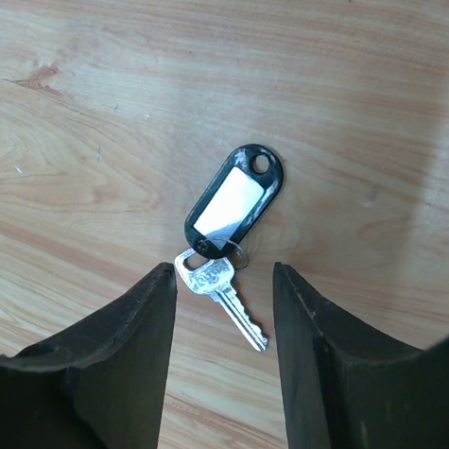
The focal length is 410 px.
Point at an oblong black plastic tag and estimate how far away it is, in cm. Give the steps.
Position in the image: (238, 196)
Edges: (198, 252), (270, 150)
Size in pixels = √((270 - 198)² + (252 - 150)²) = 125 px
Real size ≈ 4.8 cm
Depth = focal length × real size / size in pixels = 410 × 4.8 / 125 = 15.7 cm
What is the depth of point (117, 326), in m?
0.088
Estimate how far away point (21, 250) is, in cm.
20.2
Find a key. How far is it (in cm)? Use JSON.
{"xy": [207, 279], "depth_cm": 16.2}
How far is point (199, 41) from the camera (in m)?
0.138
